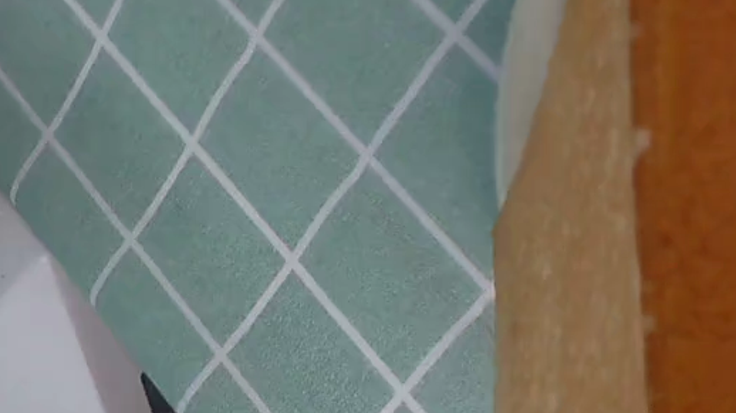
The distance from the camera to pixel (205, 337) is 38.3 cm.
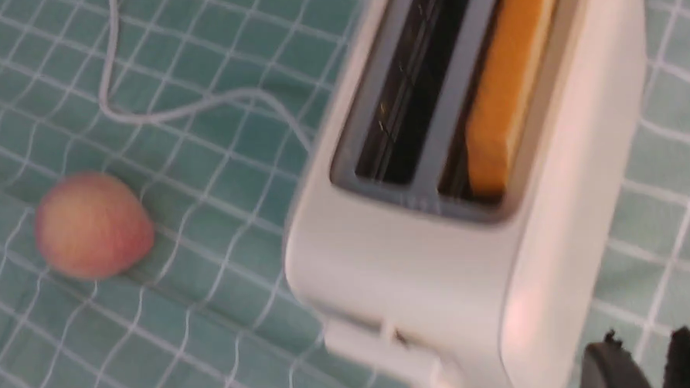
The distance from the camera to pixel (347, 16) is 59.1 cm.
